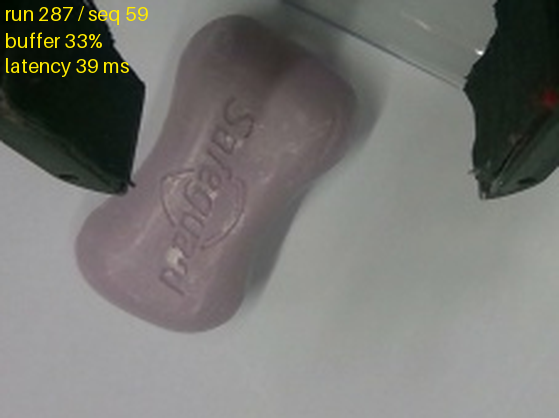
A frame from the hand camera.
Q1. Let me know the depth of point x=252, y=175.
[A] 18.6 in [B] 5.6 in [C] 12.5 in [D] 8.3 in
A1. [B]

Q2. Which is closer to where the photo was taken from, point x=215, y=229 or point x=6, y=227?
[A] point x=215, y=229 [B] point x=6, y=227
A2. [A]

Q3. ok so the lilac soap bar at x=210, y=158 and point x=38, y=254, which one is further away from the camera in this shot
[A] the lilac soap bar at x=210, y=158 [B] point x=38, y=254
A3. [B]

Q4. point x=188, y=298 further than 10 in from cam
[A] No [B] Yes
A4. [A]

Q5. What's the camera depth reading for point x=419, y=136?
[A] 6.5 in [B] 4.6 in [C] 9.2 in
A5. [A]

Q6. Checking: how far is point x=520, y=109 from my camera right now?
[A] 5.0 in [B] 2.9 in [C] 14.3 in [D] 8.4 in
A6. [B]

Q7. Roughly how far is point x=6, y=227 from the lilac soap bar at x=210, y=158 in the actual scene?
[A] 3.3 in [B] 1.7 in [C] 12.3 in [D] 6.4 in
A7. [A]

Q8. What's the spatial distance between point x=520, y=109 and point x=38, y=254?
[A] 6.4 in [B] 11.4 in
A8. [A]

